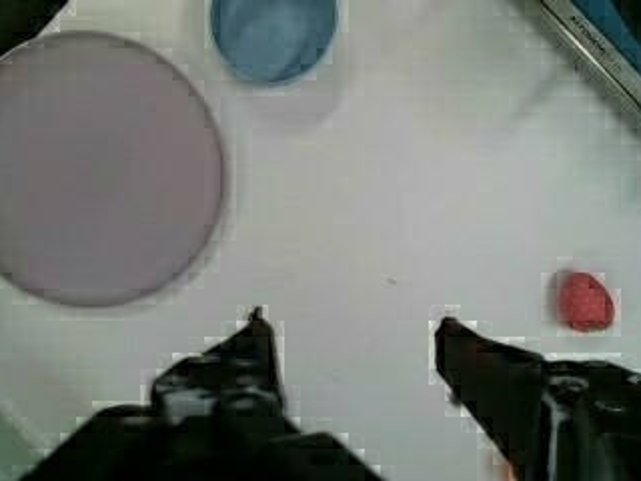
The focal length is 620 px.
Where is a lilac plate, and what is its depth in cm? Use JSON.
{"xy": [83, 167], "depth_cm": 51.6}
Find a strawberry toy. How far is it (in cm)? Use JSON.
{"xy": [585, 301], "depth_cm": 53.7}
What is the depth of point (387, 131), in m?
0.55
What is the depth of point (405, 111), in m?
0.55
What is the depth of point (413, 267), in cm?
54.8
